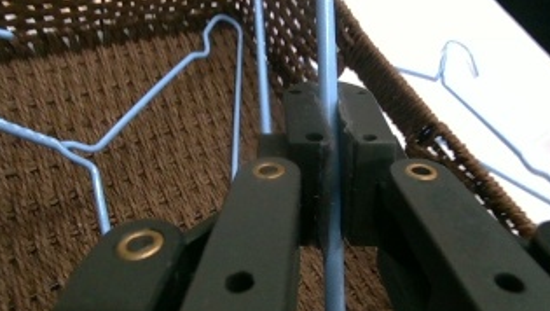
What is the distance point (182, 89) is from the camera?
32.3 centimetres

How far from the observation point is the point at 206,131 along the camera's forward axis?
30.9cm

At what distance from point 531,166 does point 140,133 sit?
0.43 meters

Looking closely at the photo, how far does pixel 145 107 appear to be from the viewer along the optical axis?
30.3 cm

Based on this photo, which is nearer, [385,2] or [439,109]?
[439,109]

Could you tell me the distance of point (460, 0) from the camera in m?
0.61

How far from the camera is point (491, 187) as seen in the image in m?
0.22

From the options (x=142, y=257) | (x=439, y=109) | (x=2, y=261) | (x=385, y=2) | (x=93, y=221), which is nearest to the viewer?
(x=142, y=257)

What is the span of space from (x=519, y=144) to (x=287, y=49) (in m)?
0.33

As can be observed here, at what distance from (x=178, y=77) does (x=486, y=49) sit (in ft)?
1.54

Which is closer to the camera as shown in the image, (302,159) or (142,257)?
(142,257)

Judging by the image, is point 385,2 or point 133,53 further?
point 385,2

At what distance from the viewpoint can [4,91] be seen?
0.896 ft

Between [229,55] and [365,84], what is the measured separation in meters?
0.15

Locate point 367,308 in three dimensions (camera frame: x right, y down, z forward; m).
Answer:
(0.068, 0.111, 0.274)

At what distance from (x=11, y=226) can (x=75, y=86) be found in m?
0.11

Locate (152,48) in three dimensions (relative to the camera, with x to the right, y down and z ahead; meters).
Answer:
(-0.106, -0.094, 0.337)

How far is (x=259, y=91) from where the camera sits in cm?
34.4

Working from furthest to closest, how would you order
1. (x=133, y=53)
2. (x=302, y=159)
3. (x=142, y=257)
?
(x=133, y=53) → (x=302, y=159) → (x=142, y=257)

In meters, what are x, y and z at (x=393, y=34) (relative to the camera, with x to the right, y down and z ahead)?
(0.157, -0.161, 0.489)

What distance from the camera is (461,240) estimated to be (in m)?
0.06

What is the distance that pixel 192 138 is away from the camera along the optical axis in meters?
0.30
